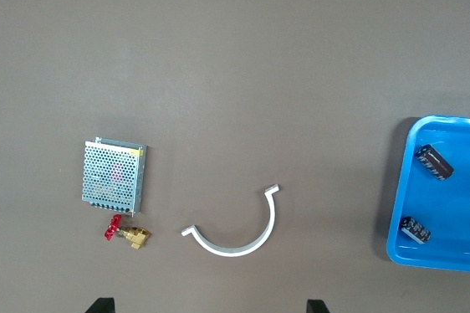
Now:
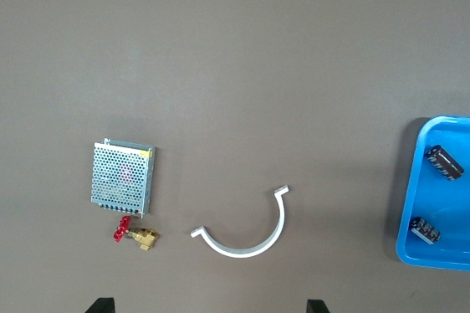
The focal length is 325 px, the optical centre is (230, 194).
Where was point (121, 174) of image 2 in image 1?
[112, 173]
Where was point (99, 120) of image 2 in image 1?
[90, 118]
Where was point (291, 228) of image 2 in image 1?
[282, 227]
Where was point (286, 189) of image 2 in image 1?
[276, 188]
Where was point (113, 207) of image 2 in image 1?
[104, 205]
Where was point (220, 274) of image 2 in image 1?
[211, 273]
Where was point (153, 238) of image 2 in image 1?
[144, 237]
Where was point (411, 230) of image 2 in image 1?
[402, 230]
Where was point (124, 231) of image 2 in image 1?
[114, 229]
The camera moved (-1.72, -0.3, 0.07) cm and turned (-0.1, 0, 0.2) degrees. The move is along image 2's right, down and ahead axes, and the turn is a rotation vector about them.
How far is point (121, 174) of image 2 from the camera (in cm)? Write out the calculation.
Match in image 1: (112, 173)
Lens distortion: small
Without the rotation = (112, 173) rotated by (0.1, 0, -0.2) degrees = (112, 173)
Disparity in x = 112 - 121 = -9 px, too small to triangulate
Depth by eye ≈ 58.1 cm
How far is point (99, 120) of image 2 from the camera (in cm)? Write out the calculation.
Match in image 1: (90, 118)
Lens distortion: small
Without the rotation = (90, 118) rotated by (0.1, 0, -0.2) degrees = (90, 118)
Disparity in x = 90 - 99 = -9 px, too small to triangulate
Depth by eye ≈ 59.5 cm
